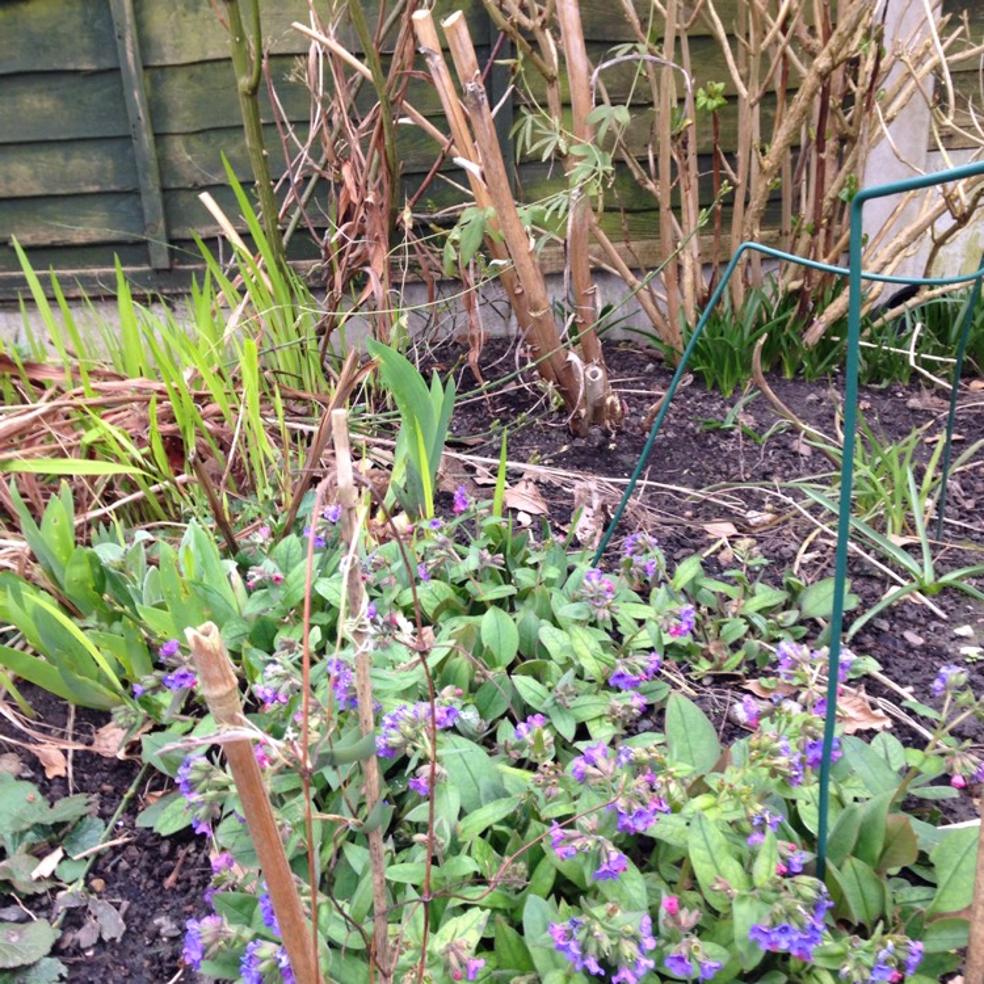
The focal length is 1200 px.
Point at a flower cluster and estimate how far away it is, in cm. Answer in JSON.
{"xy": [413, 726], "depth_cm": 87.6}
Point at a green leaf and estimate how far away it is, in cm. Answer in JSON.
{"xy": [714, 861], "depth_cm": 82.3}
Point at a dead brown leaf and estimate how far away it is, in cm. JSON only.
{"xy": [588, 513], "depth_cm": 130.4}
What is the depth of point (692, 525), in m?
1.306
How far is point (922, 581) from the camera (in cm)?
113.7
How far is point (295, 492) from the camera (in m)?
1.205
